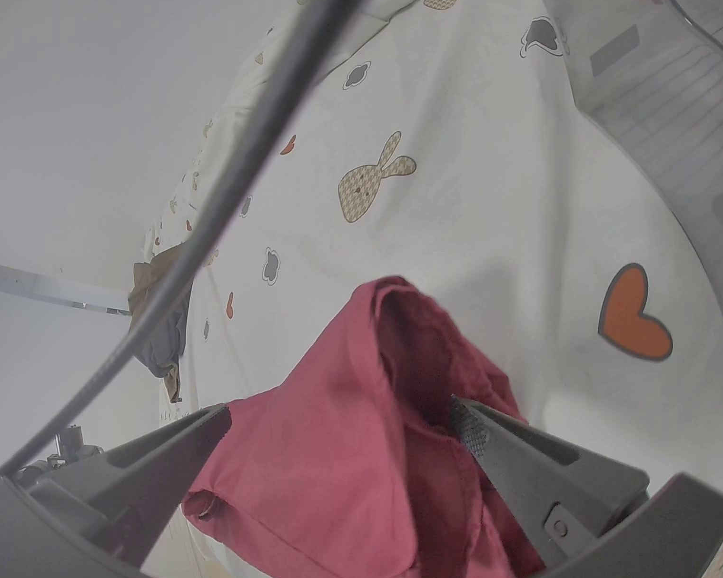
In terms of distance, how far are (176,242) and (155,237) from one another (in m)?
0.313

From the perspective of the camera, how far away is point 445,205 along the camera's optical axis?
148mm

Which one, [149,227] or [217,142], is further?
[149,227]

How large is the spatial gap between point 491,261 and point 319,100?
332mm

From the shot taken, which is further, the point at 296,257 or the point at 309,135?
the point at 309,135

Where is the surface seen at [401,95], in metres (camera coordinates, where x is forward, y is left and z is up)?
(0.191, -0.039, 0.177)

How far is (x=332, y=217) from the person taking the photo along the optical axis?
22.4cm

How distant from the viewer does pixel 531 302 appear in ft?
0.354

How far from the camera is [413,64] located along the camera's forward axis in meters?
0.186

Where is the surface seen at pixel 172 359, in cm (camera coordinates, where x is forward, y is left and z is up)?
(57.4, 53.7, -20.4)

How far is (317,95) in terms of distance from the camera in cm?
30.5

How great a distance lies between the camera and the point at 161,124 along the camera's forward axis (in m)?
0.670

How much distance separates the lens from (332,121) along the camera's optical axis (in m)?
0.261

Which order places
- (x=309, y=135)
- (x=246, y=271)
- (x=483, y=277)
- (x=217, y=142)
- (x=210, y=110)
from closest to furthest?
(x=483, y=277) < (x=309, y=135) < (x=246, y=271) < (x=217, y=142) < (x=210, y=110)

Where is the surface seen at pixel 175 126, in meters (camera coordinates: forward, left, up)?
(0.705, 0.727, 0.650)

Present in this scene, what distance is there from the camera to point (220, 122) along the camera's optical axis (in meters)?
0.401

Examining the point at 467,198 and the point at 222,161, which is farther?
the point at 222,161

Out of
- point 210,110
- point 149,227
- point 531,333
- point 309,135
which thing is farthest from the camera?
point 149,227

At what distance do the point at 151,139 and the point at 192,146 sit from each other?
0.597ft

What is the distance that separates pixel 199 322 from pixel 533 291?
590 mm

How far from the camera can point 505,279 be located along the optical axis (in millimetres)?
118

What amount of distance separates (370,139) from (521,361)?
0.213m

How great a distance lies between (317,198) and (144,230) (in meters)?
1.543
